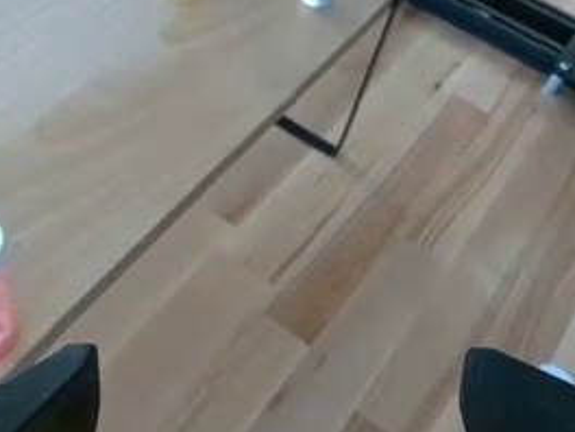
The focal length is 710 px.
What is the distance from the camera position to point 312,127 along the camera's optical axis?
56.8 cm

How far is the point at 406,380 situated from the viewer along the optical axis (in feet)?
1.462

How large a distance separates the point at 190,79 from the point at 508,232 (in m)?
0.293

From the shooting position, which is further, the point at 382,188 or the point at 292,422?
the point at 382,188

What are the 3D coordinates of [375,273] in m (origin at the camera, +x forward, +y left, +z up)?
(0.493, -0.060, -0.040)

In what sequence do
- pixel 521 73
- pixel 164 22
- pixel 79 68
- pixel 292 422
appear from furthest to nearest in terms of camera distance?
pixel 521 73
pixel 292 422
pixel 164 22
pixel 79 68

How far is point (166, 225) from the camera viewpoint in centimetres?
30.7

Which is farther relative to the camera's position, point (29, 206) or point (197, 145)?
point (197, 145)

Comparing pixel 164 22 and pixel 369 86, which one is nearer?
pixel 164 22

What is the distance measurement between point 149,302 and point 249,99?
159 millimetres

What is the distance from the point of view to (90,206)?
29.8 cm

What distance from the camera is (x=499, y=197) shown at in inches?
22.12

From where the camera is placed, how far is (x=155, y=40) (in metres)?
0.371

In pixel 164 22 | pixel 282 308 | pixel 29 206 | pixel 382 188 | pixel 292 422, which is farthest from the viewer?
pixel 382 188

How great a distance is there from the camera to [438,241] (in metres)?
0.523

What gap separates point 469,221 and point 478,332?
0.096m

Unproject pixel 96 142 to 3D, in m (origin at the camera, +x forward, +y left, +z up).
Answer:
(0.321, 0.088, 0.033)

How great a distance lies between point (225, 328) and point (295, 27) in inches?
7.31

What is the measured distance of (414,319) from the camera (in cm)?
47.6

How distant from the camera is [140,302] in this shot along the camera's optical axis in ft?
1.454

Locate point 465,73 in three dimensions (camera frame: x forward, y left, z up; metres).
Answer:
(0.648, -0.156, 0.126)

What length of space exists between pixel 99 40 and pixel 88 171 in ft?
0.292

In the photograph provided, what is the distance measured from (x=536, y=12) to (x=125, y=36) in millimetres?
462
